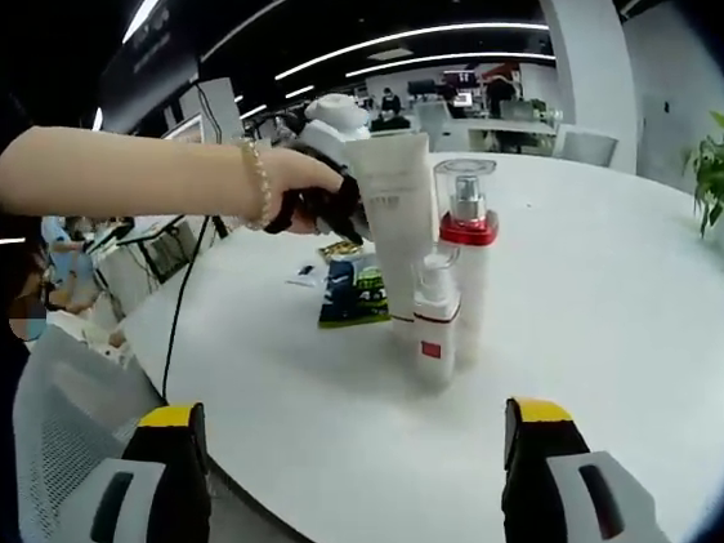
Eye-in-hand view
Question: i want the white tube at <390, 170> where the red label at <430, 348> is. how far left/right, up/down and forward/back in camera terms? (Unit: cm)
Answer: right: 2.9, then down: 12.3, then forward: 1.0

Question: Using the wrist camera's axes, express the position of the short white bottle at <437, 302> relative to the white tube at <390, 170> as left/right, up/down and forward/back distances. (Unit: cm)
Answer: right: 2.6, then down: 8.9, then back: 1.3

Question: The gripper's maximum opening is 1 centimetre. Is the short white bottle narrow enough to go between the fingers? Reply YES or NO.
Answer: NO

